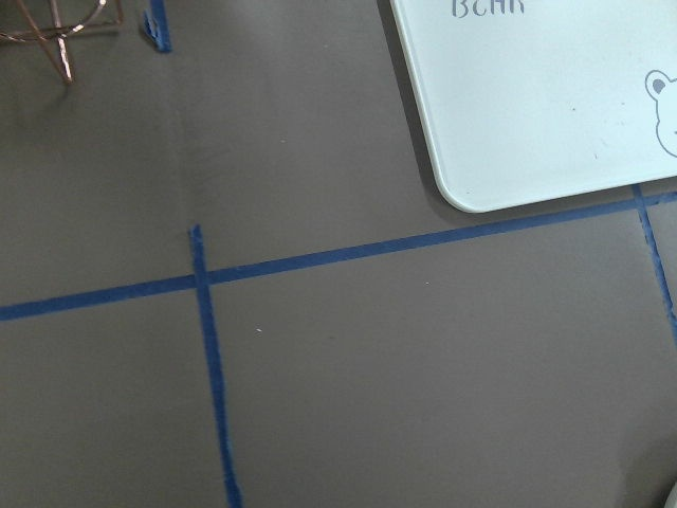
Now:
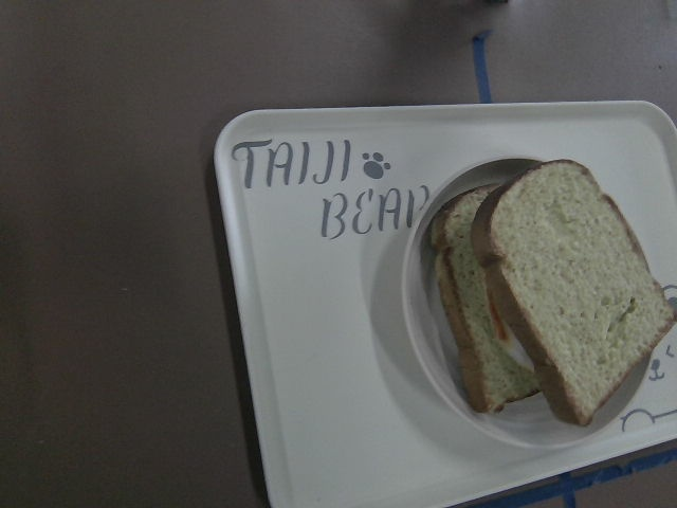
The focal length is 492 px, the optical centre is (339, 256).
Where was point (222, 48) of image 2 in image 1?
out of view
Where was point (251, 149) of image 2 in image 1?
out of view
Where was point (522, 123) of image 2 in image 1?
out of view
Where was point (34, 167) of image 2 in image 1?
out of view
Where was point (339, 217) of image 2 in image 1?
[462, 0]
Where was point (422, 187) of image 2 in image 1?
out of view
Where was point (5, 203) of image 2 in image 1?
out of view
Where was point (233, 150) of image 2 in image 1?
out of view
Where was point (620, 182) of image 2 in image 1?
out of view
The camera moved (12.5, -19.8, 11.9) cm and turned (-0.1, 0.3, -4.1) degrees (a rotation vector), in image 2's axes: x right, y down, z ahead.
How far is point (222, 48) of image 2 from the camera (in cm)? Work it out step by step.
In image 1: out of view, so can't triangulate
Depth ≈ 32.3 cm
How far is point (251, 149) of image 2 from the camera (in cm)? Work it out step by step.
In image 1: out of view, so can't triangulate
Depth ≈ 31.6 cm
